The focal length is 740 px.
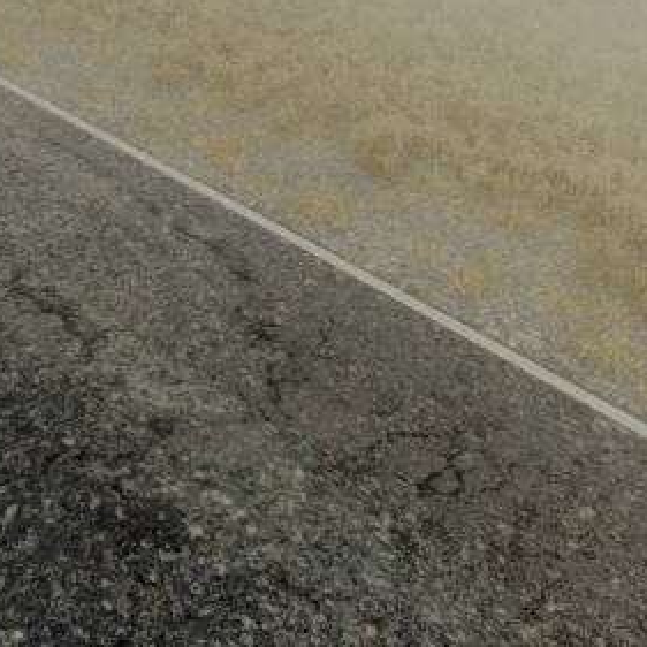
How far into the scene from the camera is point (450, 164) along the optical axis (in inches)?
393

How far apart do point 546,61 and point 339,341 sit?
9771 mm

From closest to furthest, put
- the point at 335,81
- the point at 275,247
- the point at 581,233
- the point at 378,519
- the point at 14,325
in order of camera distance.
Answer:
the point at 378,519
the point at 14,325
the point at 275,247
the point at 581,233
the point at 335,81

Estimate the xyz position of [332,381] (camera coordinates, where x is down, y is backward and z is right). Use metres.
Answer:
(0.44, -6.33, 0.11)

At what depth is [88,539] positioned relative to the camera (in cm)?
507

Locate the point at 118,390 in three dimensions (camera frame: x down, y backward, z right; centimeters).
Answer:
(46, -606, -154)

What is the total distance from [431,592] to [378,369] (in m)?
2.05

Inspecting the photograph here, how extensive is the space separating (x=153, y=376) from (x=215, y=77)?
21.9ft

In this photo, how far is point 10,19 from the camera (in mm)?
12660

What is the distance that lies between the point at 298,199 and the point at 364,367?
122 inches

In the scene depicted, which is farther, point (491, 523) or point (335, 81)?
point (335, 81)

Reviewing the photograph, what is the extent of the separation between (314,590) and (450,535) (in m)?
1.00

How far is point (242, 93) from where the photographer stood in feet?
34.7

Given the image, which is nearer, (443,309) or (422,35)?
(443,309)

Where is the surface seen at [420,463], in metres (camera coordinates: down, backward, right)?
(1.02, -5.72, 0.76)

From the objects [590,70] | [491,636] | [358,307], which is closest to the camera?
[491,636]

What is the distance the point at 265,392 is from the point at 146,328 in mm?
1271

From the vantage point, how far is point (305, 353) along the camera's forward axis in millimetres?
6570

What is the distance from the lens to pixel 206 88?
1117 centimetres

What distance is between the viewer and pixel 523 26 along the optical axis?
1481 cm

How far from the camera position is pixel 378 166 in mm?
9572

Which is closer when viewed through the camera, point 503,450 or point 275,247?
point 503,450

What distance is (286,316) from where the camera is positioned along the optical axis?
6947 mm
